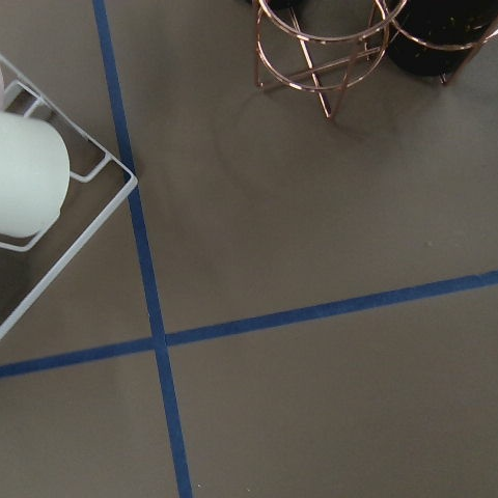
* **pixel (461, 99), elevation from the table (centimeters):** 0.0
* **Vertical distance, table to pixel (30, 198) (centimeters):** 10.9
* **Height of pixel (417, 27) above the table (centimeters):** 5.2
